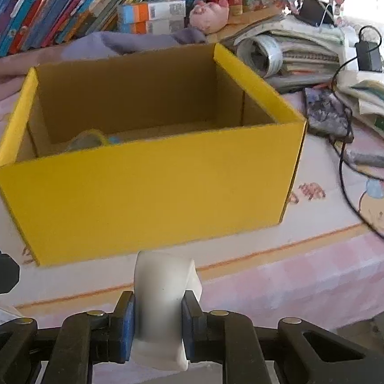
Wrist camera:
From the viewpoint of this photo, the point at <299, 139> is 0.259 m away.
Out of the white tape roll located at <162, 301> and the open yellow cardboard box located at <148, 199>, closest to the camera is the white tape roll.
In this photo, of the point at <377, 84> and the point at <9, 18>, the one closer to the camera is the point at <377, 84>.
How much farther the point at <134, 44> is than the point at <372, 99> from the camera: 0.167 m.
